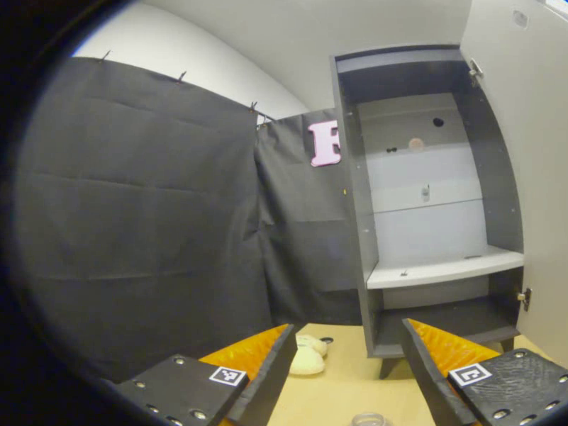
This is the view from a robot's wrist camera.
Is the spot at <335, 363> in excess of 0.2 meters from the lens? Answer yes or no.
yes
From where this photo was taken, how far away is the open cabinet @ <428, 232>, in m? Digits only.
0.628
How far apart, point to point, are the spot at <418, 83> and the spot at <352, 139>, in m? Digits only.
0.396
